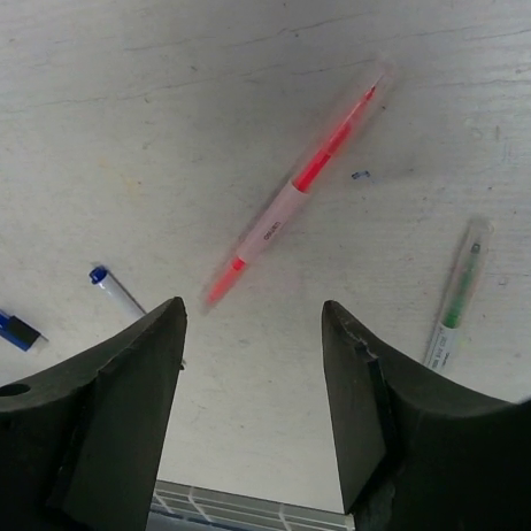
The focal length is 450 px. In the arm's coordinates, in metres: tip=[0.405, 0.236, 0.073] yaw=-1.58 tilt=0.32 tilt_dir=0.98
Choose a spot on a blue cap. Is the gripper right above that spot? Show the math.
Blue cap: at (99, 272)
Where the gripper would land: (293, 216)
Offset right in the image ≈ -0.105 m
Offset up in the image ≈ -0.056 m
Image right, in the arm's axes = (cos(yaw), sin(yaw)) = (cos(-1.58), sin(-1.58)) = (-0.009, -1.000)
Image up, in the arm's axes = (-sin(yaw), cos(yaw)) = (1.000, -0.009)
Move = offset right * image right + offset up * image up = -0.105 * (-0.009, -1.000) + (-0.056) * (1.000, -0.009) = (-0.055, 0.106) m
Target = tip + move = (0.405, 0.236) + (-0.055, 0.106) = (0.350, 0.342) m
Distance to move = sqrt((-0.055)^2 + 0.106^2) = 0.119 m
Lined up (within 0.02 m)? 0.119 >= 0.02, so no
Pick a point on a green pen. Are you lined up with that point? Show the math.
Green pen: at (471, 258)
Where the gripper would land: (293, 216)
Offset right in the image ≈ 0.074 m
Offset up in the image ≈ -0.006 m
Image right, in the arm's axes = (cos(yaw), sin(yaw)) = (cos(-1.58), sin(-1.58)) = (-0.009, -1.000)
Image up, in the arm's axes = (-sin(yaw), cos(yaw)) = (1.000, -0.009)
Move = offset right * image right + offset up * image up = 0.074 * (-0.009, -1.000) + (-0.006) * (1.000, -0.009) = (-0.007, -0.074) m
Target = tip + move = (0.405, 0.236) + (-0.007, -0.074) = (0.398, 0.162) m
Distance to move = sqrt((-0.007)^2 + (-0.074)^2) = 0.074 m
Lined up (within 0.02 m)? 0.074 >= 0.02, so no
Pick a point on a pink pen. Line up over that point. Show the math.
Pink pen: at (377, 79)
Where the gripper would land: (293, 216)
Offset right in the image ≈ 0.025 m
Offset up in the image ≈ 0.059 m
Image right, in the arm's axes = (cos(yaw), sin(yaw)) = (cos(-1.58), sin(-1.58)) = (-0.009, -1.000)
Image up, in the arm's axes = (-sin(yaw), cos(yaw)) = (1.000, -0.009)
Move = offset right * image right + offset up * image up = 0.025 * (-0.009, -1.000) + 0.059 * (1.000, -0.009) = (0.059, -0.026) m
Target = tip + move = (0.405, 0.236) + (0.059, -0.026) = (0.464, 0.210) m
Distance to move = sqrt(0.059^2 + (-0.026)^2) = 0.064 m
Already lined up (within 0.02 m)? 0.064 >= 0.02, so no
